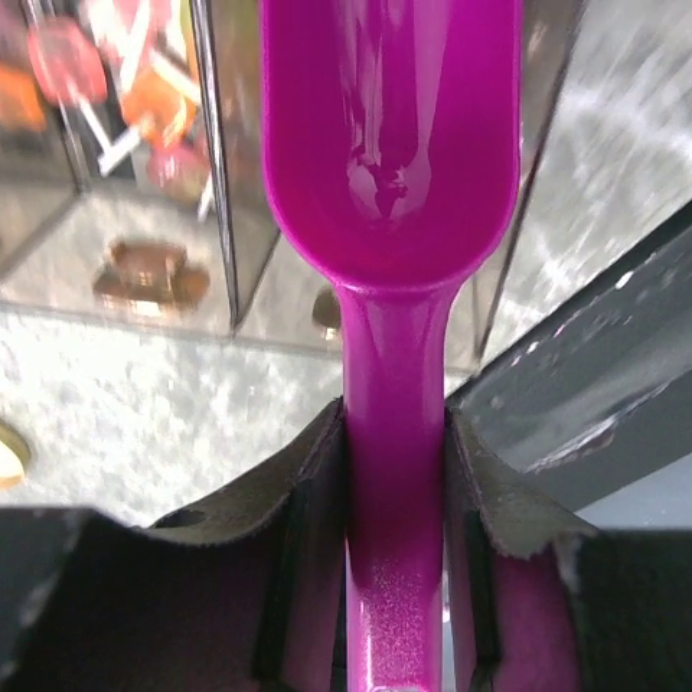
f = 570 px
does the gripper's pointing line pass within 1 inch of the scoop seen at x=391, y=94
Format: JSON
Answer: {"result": false}
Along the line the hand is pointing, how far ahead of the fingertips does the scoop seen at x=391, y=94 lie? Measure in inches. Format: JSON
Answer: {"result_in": 0.8}
